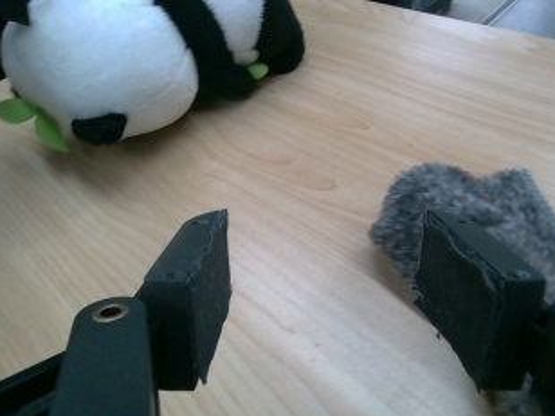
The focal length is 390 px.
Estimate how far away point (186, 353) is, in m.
0.073
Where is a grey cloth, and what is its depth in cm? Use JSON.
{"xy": [500, 198], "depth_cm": 19.8}
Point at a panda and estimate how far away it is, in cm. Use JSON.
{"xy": [112, 62], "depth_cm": 25.2}
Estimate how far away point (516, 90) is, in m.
0.302
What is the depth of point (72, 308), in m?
0.233
